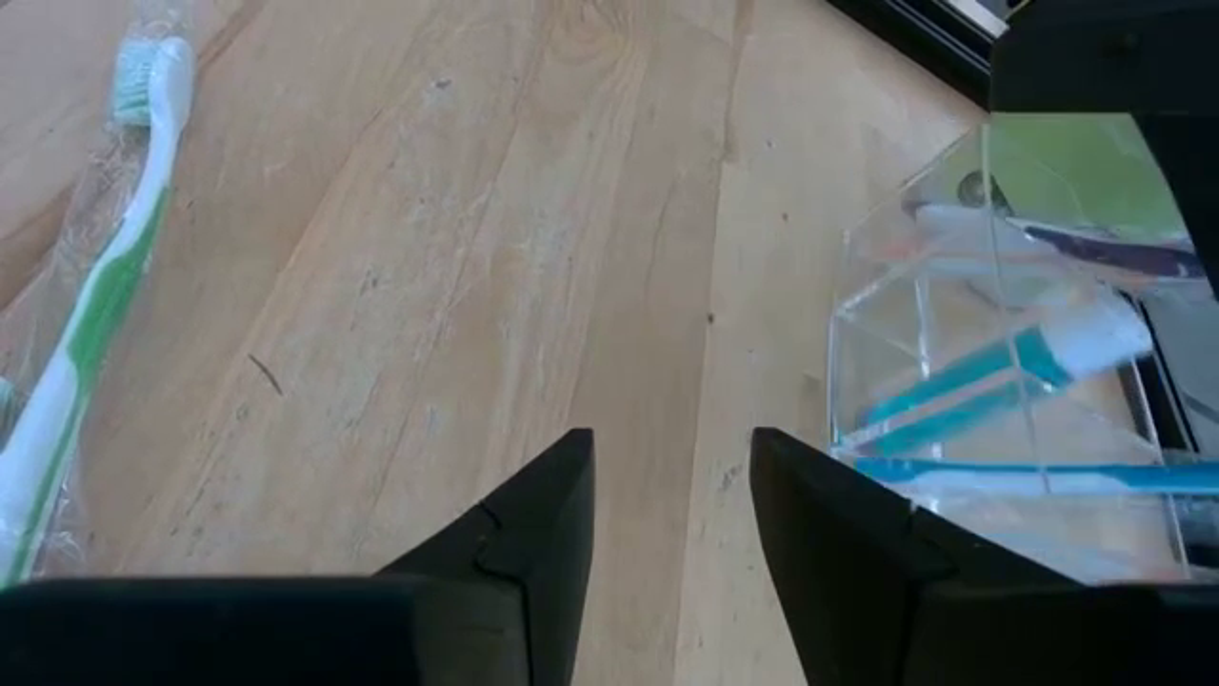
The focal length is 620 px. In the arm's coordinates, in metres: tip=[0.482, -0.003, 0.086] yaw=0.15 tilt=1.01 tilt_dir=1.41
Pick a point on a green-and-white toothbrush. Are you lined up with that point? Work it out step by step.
Green-and-white toothbrush: pixel (96, 326)
Spot straight below the gripper: (522, 557)
Offset right in the image ≈ -0.112 m
Offset up in the image ≈ 0.038 m
Image right, in the arm's axes = (cos(yaw), sin(yaw)) = (cos(0.15), sin(0.15)) = (0.989, 0.149)
Image up, in the arm's axes = (-sin(yaw), cos(yaw)) = (-0.149, 0.989)
Move = offset right × image right + offset up × image up = -0.112 × (0.989, 0.149) + 0.038 × (-0.149, 0.989) = (-0.116, 0.021) m
Goal = tip + move = (0.482, -0.003) + (-0.116, 0.021) = (0.366, 0.018) m
Length of the move = √((-0.116)² + 0.021²) = 0.118 m
Lined up (within 0.02 m)? 0.118 ≥ 0.02, so no
